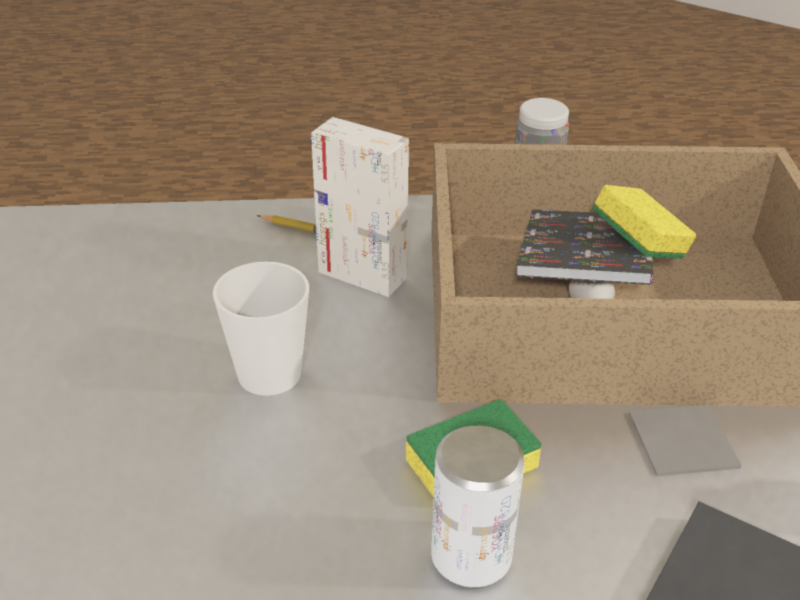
more distant: the sponge @ [643, 222] or the can @ [476, 505]: the sponge
camera range to the book @ [580, 250]: 97.6 centimeters
real distance the book @ [580, 250] to the can @ [476, 505]: 36.5 centimeters
nearer to lens (the tile @ [684, 440] / the point at [792, 17]): the tile @ [684, 440]
